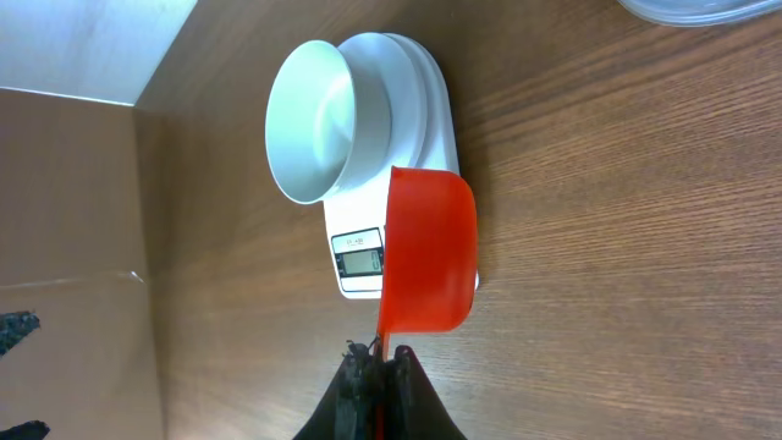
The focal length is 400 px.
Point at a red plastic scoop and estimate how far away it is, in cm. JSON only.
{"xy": [430, 218], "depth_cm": 9.8}
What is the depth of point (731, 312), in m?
0.194
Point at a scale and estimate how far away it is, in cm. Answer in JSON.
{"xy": [386, 54], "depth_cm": 29.9}
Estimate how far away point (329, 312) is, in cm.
42.9
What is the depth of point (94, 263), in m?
0.862
